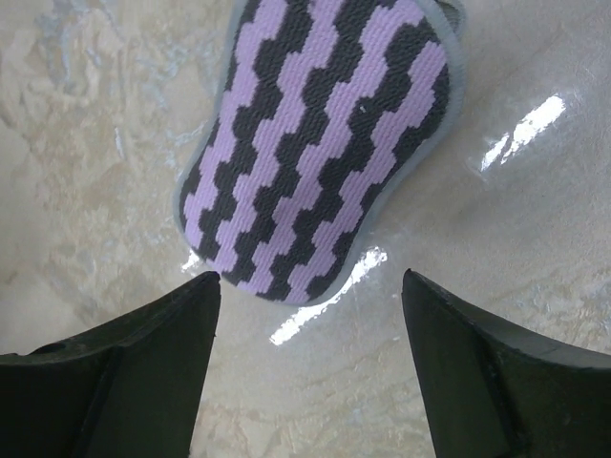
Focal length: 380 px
Q1. between the spot at pixel (411, 441) and the spot at pixel (119, 438) which is further from camera
Answer in a sentence.
A1. The spot at pixel (411, 441) is more distant.

Q2. distance from camera to the spot at pixel (163, 60)? Round it. Tell me briefly.
A2. Maybe 17 cm.

Q3. Need depth of the spot at pixel (15, 249) from the camera. Round it. Tell me briefly.
A3. Around 24 cm.

Q4. How far is the spot at pixel (163, 60) to the spot at pixel (15, 249)? Round it. Tell me briefly.
A4. Looks like 17 cm.

Q5. Is the spot at pixel (83, 123) less than 14 cm from the camera?
A5. No

Q6. How far is the spot at pixel (322, 166) from me, looking through this camera? Round it. Tell me briefly.
A6. 15 cm or so.

Q7. Estimate the camera's range to the spot at pixel (401, 200). Round it. Tell me briefly.
A7. 16 cm from the camera.

